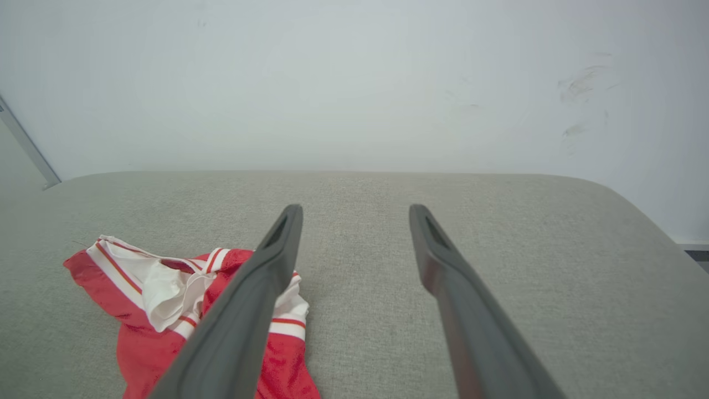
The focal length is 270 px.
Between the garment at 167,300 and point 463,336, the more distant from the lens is the garment at 167,300.
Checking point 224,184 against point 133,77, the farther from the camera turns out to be point 133,77.
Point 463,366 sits 6.3 cm from the camera.
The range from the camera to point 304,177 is 47.7 cm.
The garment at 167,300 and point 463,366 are 24.8 cm apart.
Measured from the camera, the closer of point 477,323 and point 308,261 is point 477,323.
